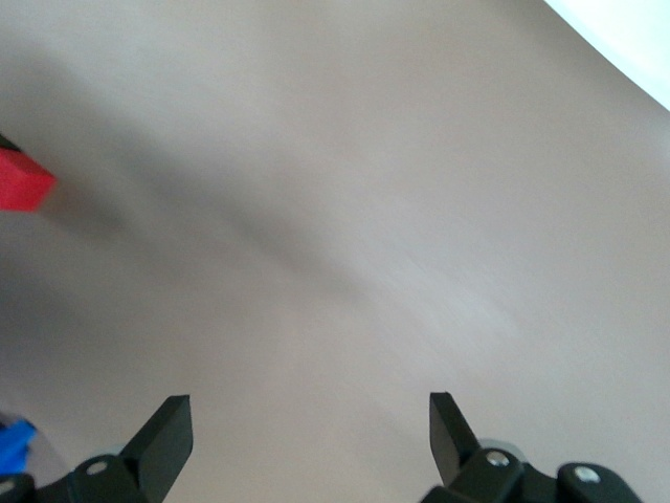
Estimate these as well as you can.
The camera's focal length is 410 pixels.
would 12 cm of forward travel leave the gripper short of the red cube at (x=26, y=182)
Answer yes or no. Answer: yes
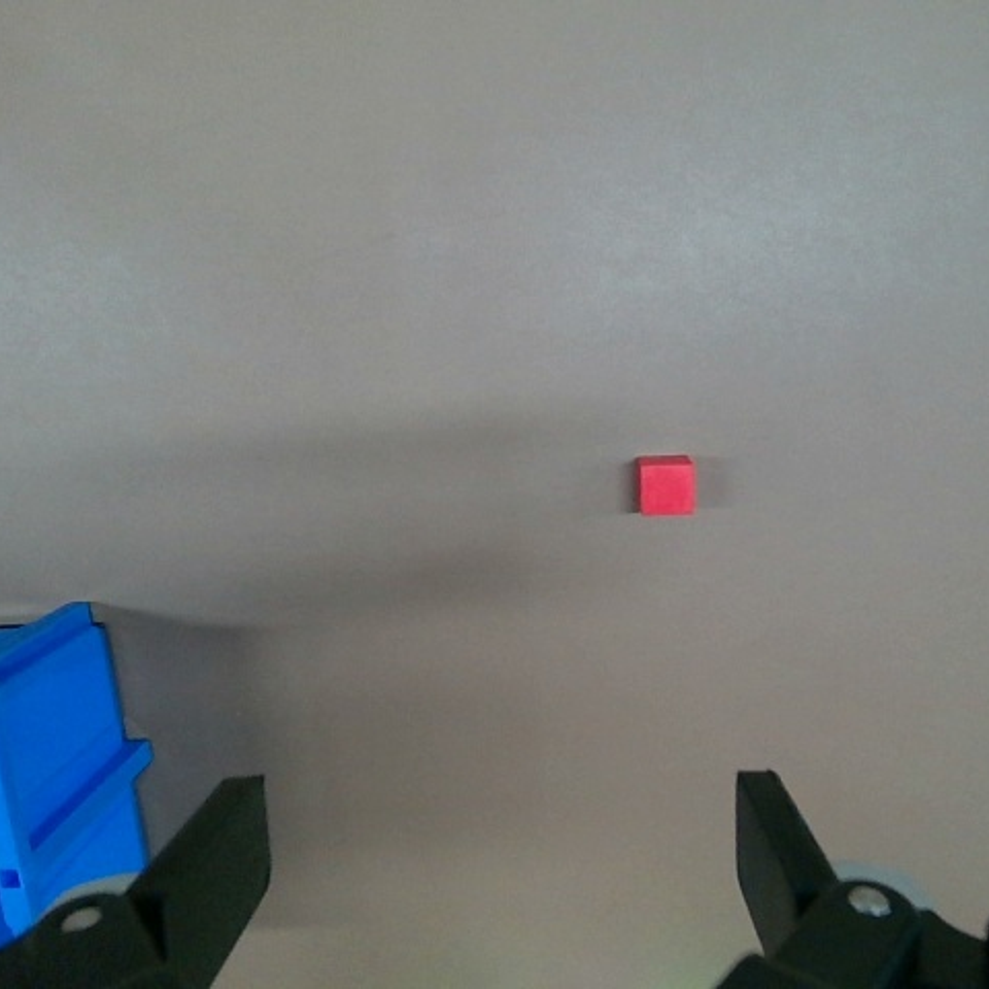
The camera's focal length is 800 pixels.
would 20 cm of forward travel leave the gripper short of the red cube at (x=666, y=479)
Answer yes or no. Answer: yes
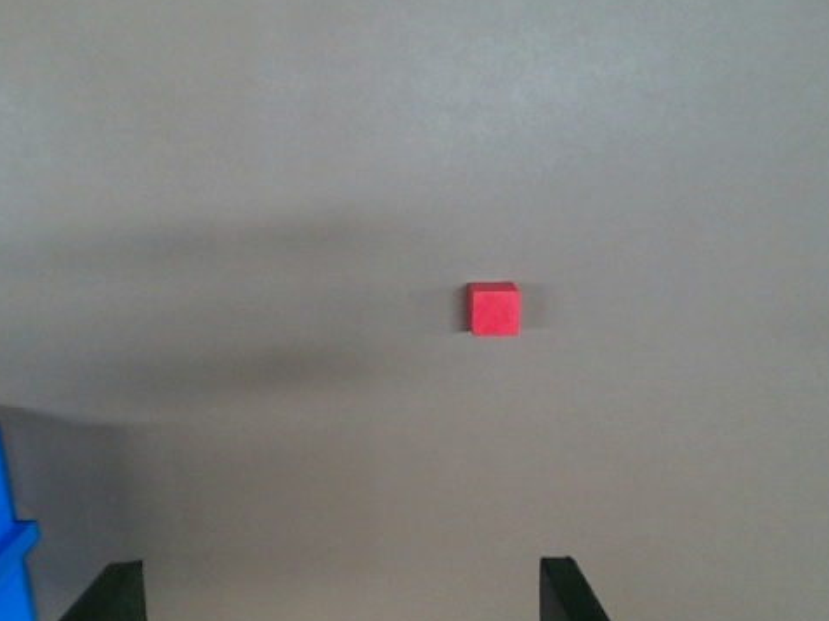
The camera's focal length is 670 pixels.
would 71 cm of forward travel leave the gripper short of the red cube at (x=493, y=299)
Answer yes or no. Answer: no
